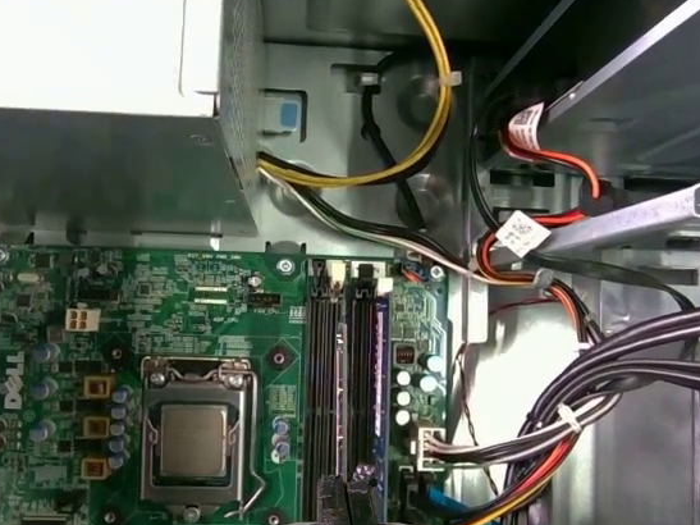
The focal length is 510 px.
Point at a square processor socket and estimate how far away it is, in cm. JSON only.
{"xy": [197, 427], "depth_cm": 22.9}
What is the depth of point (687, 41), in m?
0.133
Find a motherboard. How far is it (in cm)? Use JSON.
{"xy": [132, 406], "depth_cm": 23.2}
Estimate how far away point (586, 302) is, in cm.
22.0
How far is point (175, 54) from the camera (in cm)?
9.9
